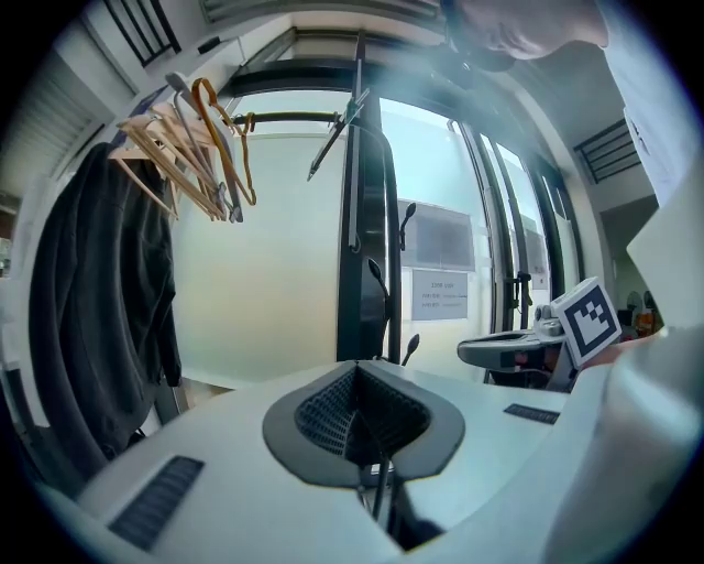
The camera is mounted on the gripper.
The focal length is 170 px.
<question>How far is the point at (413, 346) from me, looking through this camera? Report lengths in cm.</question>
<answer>It's about 29.6 cm away.</answer>
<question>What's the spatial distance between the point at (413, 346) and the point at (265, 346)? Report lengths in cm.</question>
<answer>Around 54.3 cm.</answer>
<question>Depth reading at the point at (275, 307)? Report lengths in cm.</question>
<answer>The point at (275, 307) sits about 58.6 cm away.</answer>
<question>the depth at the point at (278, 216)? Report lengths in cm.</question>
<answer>Roughly 61.3 cm.</answer>
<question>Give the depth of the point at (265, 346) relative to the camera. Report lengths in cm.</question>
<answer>The camera is 57.0 cm from the point at (265, 346).</answer>
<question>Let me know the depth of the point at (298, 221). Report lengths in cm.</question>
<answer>I'd estimate 62.1 cm.</answer>
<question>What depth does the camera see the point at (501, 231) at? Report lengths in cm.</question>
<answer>Looks like 63.5 cm.</answer>
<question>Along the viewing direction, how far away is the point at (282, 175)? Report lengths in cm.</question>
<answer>About 62.8 cm.</answer>
